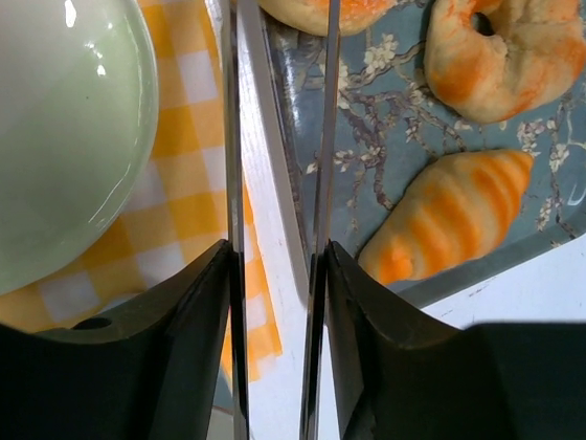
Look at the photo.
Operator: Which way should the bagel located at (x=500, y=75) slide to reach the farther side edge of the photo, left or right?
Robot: left
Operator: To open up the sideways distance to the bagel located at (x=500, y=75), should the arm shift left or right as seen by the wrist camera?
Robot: left
